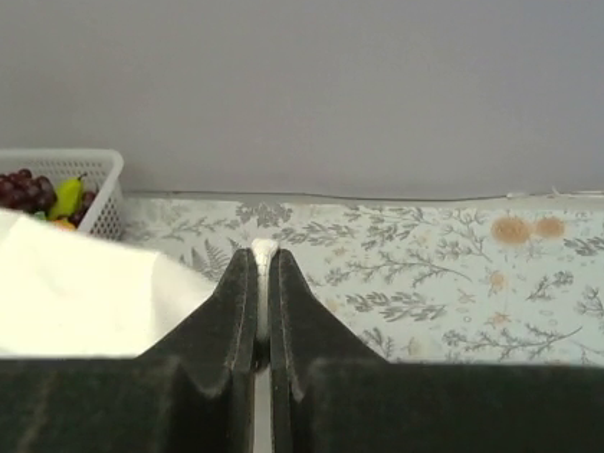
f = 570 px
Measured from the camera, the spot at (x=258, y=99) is 26 inches away.
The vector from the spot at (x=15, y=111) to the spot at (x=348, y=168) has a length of 19 inches.
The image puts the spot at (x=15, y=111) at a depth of 31 inches.
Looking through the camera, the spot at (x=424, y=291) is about 24 inches away.
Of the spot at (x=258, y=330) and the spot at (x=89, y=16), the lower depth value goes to the spot at (x=258, y=330).
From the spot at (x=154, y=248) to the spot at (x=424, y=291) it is 14 inches.
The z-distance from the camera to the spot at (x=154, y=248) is 30 inches.
